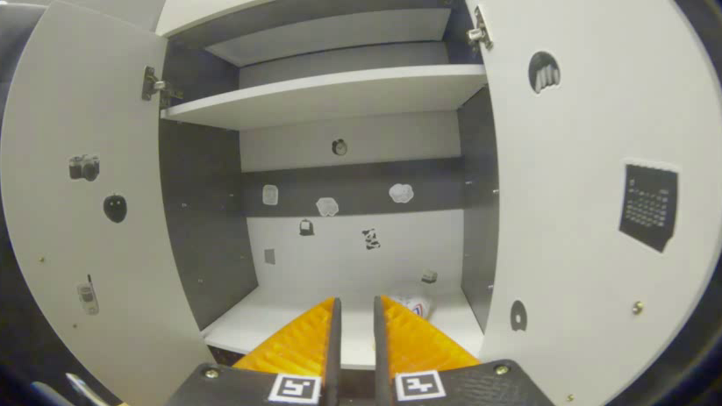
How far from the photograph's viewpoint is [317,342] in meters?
0.10

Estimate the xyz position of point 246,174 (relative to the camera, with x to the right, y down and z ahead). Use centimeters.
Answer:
(-27.5, -7.3, 64.0)

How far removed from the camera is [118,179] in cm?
29.2

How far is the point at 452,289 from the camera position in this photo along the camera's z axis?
614mm

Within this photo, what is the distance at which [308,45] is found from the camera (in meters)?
0.52

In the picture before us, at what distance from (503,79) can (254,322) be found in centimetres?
62.8

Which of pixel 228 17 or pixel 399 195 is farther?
pixel 399 195

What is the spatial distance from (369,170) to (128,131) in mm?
469

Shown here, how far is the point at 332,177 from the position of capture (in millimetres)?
615

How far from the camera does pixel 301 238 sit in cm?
64.3

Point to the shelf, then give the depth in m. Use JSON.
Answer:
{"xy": [265, 320], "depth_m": 0.525}

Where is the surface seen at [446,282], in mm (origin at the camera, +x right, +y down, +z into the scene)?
(198, 212, 617)

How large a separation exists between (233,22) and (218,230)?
1.496 feet

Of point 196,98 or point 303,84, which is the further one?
point 196,98

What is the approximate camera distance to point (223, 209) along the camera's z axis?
22.23 inches

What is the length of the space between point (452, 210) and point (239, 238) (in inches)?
19.13

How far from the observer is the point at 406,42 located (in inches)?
21.20

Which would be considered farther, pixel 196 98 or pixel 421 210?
pixel 421 210
